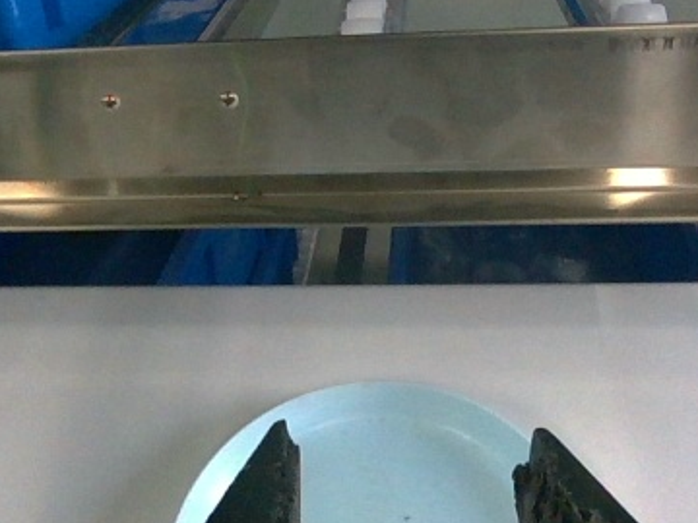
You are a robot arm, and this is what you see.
Prompt: Measure the point at (503, 405) to the light blue plate at (392, 494), straight line.
Response: 7.9 centimeters

Prompt: Looking at this photo, what's the depth of the light blue plate at (392, 494)?
Response: 37.5 centimeters

Prompt: Give me the depth of the point at (503, 405).
Response: 41.0 centimeters

Prompt: Is the distance from the camera to the point at (629, 483) smaller than the distance from the camera to the point at (126, 318)? (yes/no)
Response: yes

Prompt: What's the z-distance of the point at (660, 427) from the camera?
Response: 39.8 centimeters

Prompt: Estimate how far the point at (658, 520) lies from the point at (47, 492) in the physical scene.
Response: 29.9 centimeters

Prompt: Depth of the point at (658, 520) from the viewer?
Response: 36.1 centimeters

Prompt: How much distance separates the camera from the point at (47, 492)?
Response: 39.0 centimeters

